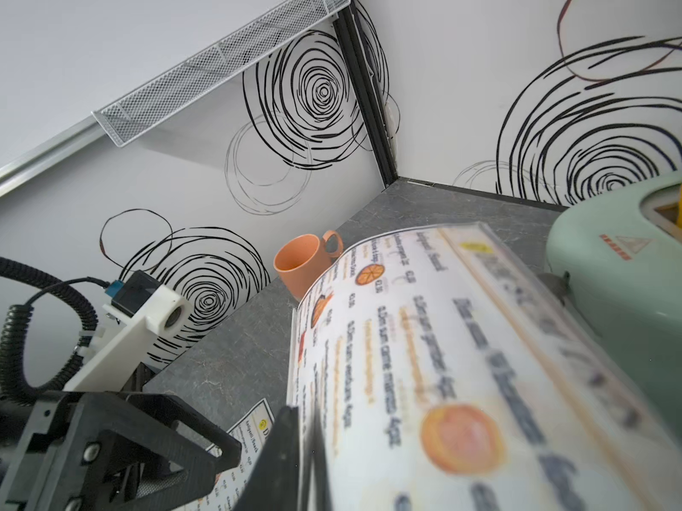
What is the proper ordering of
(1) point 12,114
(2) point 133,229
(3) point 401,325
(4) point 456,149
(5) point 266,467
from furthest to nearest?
(4) point 456,149 → (2) point 133,229 → (1) point 12,114 → (3) point 401,325 → (5) point 266,467

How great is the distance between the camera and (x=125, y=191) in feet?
1.564

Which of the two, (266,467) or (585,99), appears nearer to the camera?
(266,467)

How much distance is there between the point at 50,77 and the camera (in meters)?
0.382

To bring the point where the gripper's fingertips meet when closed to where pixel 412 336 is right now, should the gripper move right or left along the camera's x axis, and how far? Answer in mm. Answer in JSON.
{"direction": "right", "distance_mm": 30}

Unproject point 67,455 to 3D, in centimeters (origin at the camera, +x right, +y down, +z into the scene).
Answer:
(-13.2, 9.0, 12.5)

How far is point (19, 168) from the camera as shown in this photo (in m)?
0.381

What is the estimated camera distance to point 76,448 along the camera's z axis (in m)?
0.128

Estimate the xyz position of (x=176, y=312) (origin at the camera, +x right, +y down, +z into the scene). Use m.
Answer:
(-0.128, 0.041, 0.209)

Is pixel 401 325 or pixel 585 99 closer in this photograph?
pixel 401 325

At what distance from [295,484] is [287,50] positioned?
0.654m

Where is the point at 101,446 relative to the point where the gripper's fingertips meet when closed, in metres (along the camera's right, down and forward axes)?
(-0.115, 0.042, 0.041)

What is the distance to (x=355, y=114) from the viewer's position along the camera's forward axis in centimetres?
67.4

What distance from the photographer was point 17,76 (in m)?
0.363

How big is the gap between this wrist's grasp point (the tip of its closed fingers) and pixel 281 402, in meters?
0.343

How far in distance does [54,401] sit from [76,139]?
441 millimetres

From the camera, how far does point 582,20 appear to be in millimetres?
369

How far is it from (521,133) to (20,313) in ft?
2.048

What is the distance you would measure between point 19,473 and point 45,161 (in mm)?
460

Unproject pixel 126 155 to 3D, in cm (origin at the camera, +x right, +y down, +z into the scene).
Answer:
(-37.5, -16.3, 46.2)

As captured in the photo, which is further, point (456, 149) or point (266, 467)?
point (456, 149)

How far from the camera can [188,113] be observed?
1.622 ft

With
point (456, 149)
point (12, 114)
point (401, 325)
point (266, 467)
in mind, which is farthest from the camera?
point (456, 149)

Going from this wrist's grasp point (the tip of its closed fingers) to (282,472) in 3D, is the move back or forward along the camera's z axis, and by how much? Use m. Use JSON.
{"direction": "back", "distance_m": 0.029}

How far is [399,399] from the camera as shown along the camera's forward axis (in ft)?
0.250

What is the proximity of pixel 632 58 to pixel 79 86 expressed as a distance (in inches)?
28.86

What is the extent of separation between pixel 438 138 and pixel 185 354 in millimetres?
664
